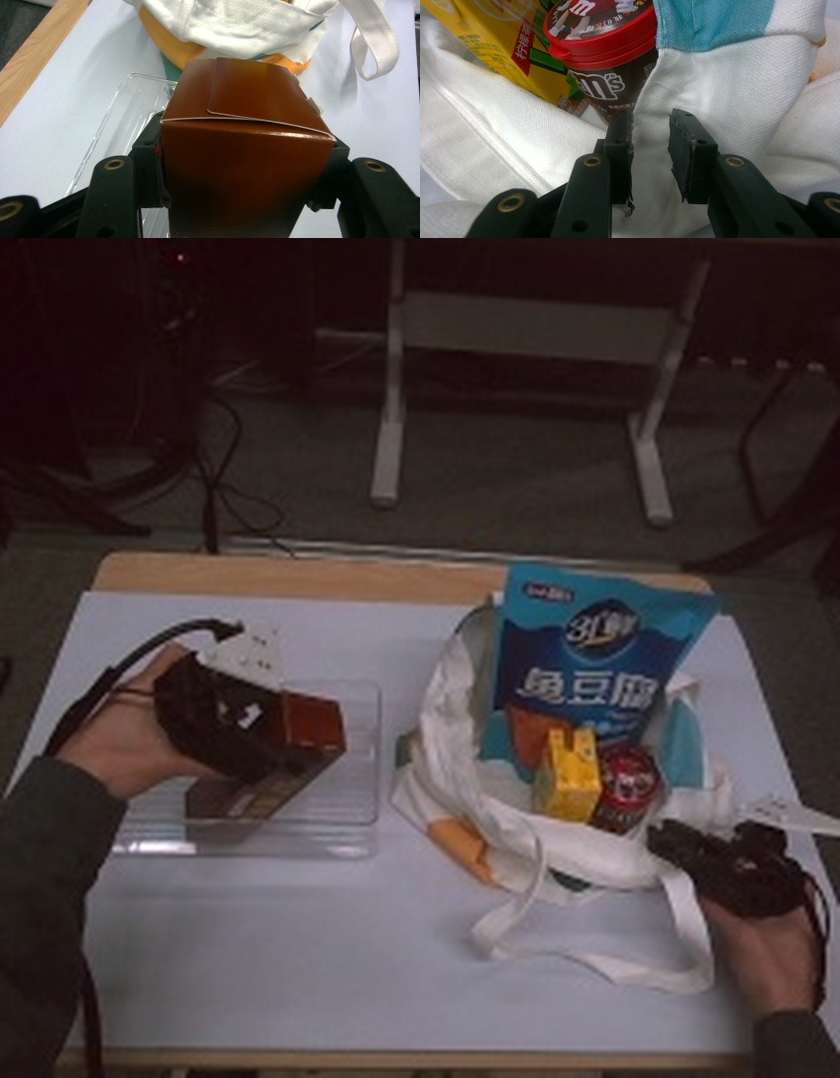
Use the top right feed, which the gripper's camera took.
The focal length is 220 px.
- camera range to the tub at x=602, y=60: 96 mm
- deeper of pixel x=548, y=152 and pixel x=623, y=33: Pixel x=548, y=152
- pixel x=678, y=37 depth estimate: 95 mm
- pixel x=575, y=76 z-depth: 111 mm
